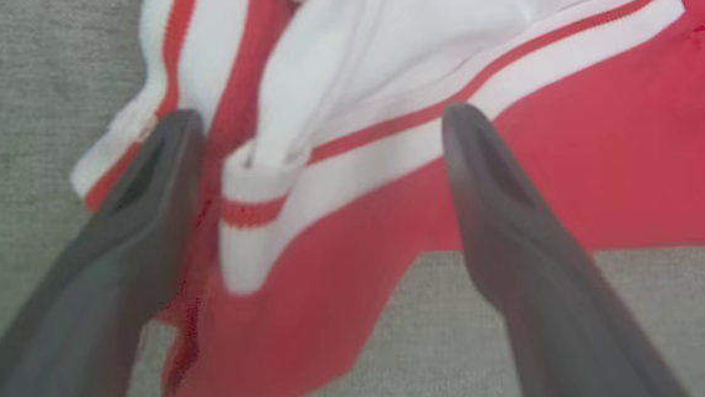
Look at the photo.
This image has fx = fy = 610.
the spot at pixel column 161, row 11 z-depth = 12.3cm.
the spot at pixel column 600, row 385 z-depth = 6.5cm.
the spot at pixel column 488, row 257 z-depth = 8.7cm.
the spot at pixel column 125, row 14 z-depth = 13.2cm.
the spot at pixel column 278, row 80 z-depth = 11.7cm.
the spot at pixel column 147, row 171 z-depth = 9.0cm.
